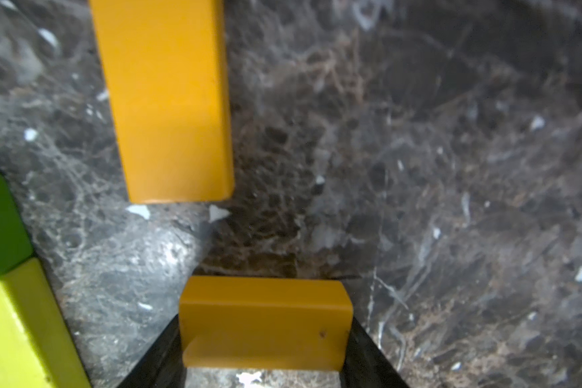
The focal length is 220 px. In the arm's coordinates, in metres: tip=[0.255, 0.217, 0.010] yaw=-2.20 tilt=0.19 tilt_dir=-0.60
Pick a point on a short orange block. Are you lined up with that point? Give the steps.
Short orange block: at (264, 306)
Where the gripper would land: (262, 319)
Offset right in the picture ≈ 0.001 m
Offset up in the picture ≈ 0.018 m
Picture right, in the arm's axes = (cos(yaw), sin(yaw)) = (cos(-2.20), sin(-2.20)) = (-0.589, -0.808)
Picture up, in the arm's axes = (-sin(yaw), cos(yaw)) = (0.808, -0.589)
Move = offset right · picture right + offset up · picture up = 0.001 · (-0.589, -0.808) + 0.018 · (0.808, -0.589) = (0.014, -0.011) m
New position = tip + move = (0.255, 0.217) + (0.014, -0.011) = (0.269, 0.206) m
Length of the move = √(0.014² + (-0.011)²) = 0.018 m
Lined up (within 0.02 m)? 0.018 < 0.02, so yes
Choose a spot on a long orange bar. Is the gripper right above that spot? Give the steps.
Long orange bar: at (165, 92)
Where the gripper would land: (262, 319)
Offset right in the picture ≈ -0.024 m
Offset up in the picture ≈ 0.081 m
Picture right, in the arm's axes = (cos(yaw), sin(yaw)) = (cos(-2.20), sin(-2.20)) = (-0.589, -0.808)
Picture up, in the arm's axes = (-sin(yaw), cos(yaw)) = (0.808, -0.589)
Move = offset right · picture right + offset up · picture up = -0.024 · (-0.589, -0.808) + 0.081 · (0.808, -0.589) = (0.080, -0.028) m
New position = tip + move = (0.255, 0.217) + (0.080, -0.028) = (0.335, 0.189) m
Length of the move = √(0.080² + (-0.028)²) = 0.085 m
Lined up (within 0.02 m)? 0.085 ≥ 0.02, so no
